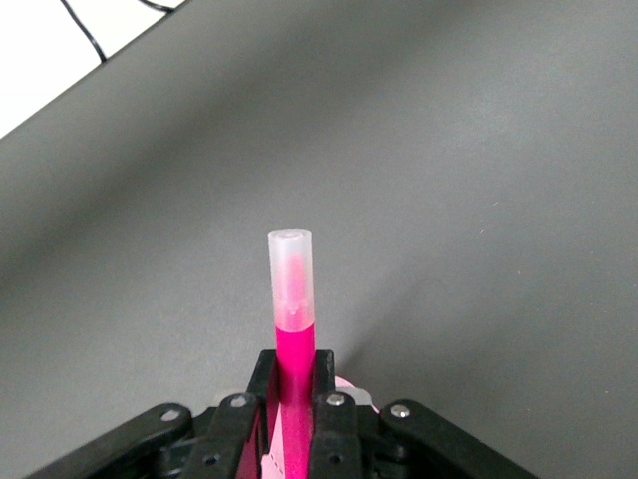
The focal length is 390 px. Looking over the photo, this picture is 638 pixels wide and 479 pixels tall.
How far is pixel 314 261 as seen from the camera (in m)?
0.315

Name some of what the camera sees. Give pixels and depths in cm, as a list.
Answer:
- pink marker (293, 299): 13.5 cm

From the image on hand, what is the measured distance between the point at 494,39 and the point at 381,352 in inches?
12.21

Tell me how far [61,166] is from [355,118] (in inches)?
10.44

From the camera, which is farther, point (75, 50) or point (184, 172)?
point (75, 50)

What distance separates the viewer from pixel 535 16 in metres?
0.370

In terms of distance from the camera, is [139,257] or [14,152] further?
[14,152]

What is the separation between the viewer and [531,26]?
368mm

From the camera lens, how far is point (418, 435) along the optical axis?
0.100m

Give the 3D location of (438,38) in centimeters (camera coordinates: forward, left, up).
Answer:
(36.6, -11.1, 19.6)

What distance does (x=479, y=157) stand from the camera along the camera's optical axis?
13.20 inches

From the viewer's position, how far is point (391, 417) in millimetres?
108

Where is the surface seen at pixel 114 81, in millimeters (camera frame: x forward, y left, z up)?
(361, 196, 153)

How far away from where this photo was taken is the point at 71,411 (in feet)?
0.945

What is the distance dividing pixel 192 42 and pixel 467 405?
40.1cm

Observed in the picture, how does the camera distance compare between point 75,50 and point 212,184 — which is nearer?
point 212,184

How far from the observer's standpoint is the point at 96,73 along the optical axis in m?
0.364

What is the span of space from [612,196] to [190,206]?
35.8 cm
